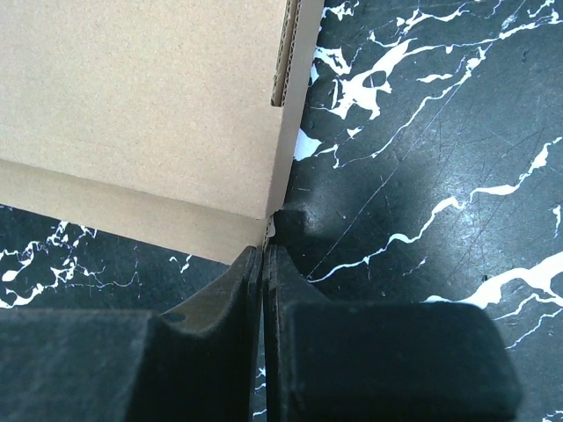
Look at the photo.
What depth does the camera see pixel (432, 241) at?
Approx. 0.140 m.
I want to know how far pixel (410, 117) is from the camera.
Approx. 0.139 m.
Estimate how far from the lens pixel (244, 101) is.
Approx. 0.116 m.
